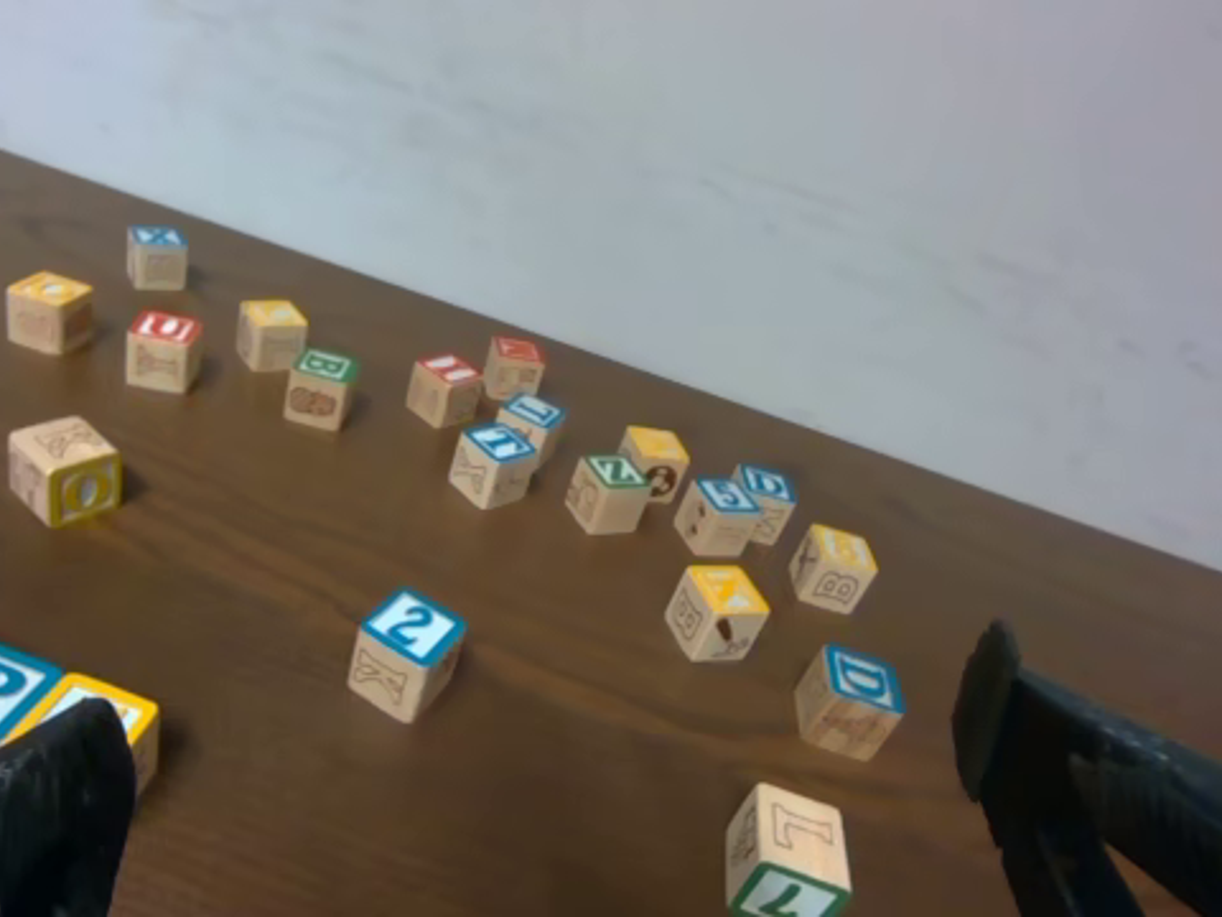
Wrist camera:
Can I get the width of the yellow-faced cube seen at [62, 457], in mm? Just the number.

44

